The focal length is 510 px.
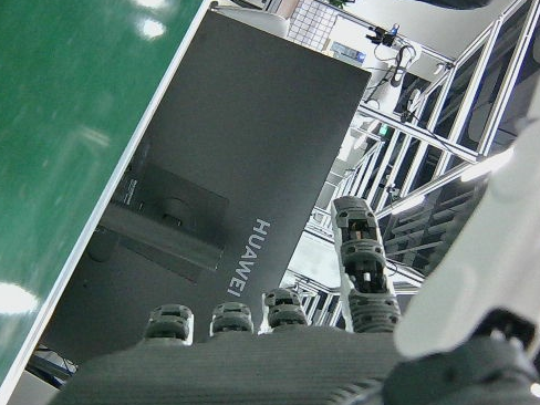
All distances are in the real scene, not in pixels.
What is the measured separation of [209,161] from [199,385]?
0.60 m

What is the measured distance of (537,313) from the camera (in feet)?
0.23

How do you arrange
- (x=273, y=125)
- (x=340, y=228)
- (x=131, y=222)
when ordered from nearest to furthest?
(x=340, y=228) → (x=131, y=222) → (x=273, y=125)

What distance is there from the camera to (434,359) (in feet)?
0.25

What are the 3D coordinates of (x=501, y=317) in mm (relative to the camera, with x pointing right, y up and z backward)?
(32, -16, -72)

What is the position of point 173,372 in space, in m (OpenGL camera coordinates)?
(-0.017, -0.030, -0.089)

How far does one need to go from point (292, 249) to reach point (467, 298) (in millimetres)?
596

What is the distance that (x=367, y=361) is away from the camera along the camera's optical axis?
0.299 feet

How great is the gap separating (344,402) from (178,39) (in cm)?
25.9

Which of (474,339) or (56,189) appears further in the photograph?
(56,189)

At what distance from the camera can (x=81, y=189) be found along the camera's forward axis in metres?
0.26

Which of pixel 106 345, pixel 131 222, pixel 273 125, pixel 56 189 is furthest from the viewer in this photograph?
pixel 106 345

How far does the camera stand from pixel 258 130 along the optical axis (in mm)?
656

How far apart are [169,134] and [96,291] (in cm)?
24.9

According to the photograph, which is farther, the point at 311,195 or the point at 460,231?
the point at 311,195

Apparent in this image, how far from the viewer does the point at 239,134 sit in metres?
0.66

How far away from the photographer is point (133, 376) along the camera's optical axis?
0.291 ft

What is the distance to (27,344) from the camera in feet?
0.88

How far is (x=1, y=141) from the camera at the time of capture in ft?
0.64

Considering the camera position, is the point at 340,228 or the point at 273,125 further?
the point at 273,125

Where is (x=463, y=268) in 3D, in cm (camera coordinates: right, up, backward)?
(2.8, -1.0, -7.5)

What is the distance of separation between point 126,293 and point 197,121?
0.854 ft

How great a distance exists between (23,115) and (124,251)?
1.721 feet
